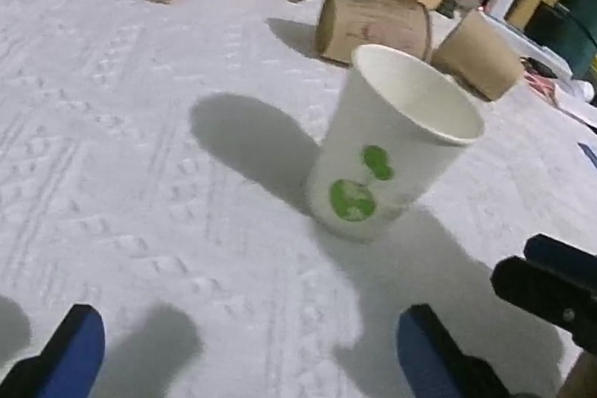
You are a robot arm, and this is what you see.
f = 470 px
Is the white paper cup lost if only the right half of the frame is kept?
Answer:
no
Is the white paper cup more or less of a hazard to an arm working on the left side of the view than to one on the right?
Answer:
less
